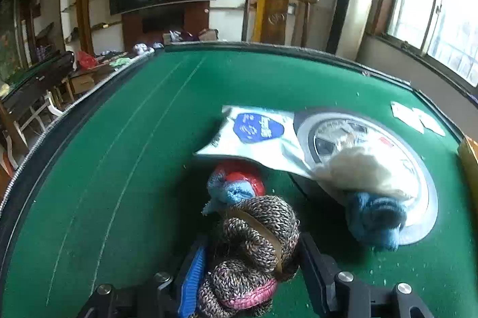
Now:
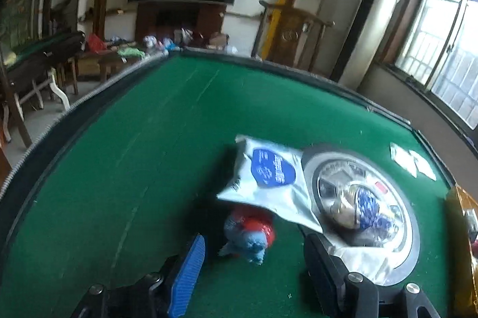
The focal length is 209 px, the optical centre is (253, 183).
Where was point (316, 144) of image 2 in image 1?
[310, 107]
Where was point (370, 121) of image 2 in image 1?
[367, 84]
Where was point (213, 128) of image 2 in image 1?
[200, 105]
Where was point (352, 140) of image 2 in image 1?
[348, 101]
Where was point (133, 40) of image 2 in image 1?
[123, 50]
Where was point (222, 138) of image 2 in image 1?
[210, 112]
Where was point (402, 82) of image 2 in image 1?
[397, 49]
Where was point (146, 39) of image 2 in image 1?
[136, 47]
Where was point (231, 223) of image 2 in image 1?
[213, 180]
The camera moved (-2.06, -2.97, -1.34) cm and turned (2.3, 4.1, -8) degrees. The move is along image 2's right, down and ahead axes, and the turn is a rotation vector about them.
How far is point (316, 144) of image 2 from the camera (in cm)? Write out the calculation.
Same point in image 1: (310, 107)
Lens distortion: too large to triangulate
Depth ≈ 31.2 cm
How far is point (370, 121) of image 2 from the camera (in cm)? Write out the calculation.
Same point in image 1: (367, 84)
Lens distortion: too large to triangulate
Depth ≈ 47.1 cm
